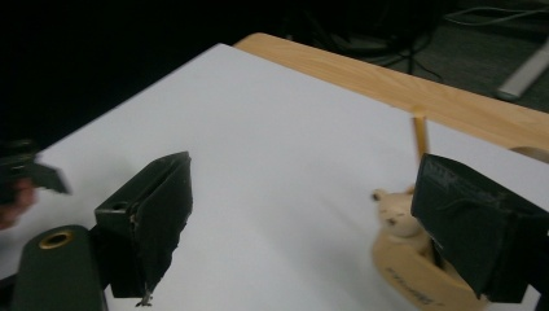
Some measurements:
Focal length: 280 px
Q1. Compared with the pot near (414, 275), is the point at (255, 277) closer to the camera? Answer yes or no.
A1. no

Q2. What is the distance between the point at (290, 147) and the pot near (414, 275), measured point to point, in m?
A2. 0.210 metres

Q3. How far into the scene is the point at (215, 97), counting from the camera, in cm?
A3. 46.5 centimetres

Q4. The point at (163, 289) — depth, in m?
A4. 0.267 metres

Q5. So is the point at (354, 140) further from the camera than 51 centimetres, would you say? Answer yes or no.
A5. no

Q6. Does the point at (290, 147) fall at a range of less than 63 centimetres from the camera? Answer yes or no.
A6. yes

